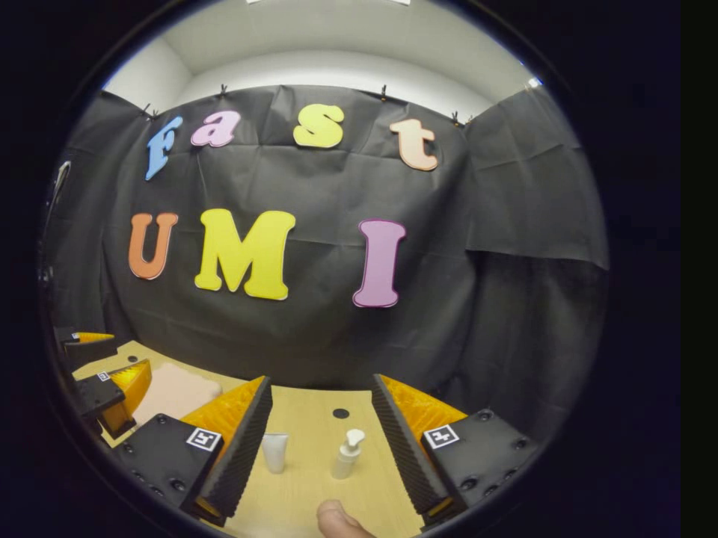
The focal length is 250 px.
Prompt: What depth would a depth sensor at the camera report for the spot at (342, 429), in metres? Reply in plain English.
Response: The spot at (342, 429) sits about 0.58 metres away.

Prompt: How much is the distance from the white tube located at (274, 452) to the spot at (144, 162), in metres? Reply in plain English.
Response: It comes to 1.31 metres.

Prompt: quick check: the spot at (433, 299) or the white pump bottle located at (347, 453) closer to cam? Reply in plain English.
Response: I'd say the white pump bottle located at (347, 453).

Prompt: How much distance separates the camera from the white tube located at (274, 452), in metres? Reply in plain English.
Response: Depth: 0.31 metres.

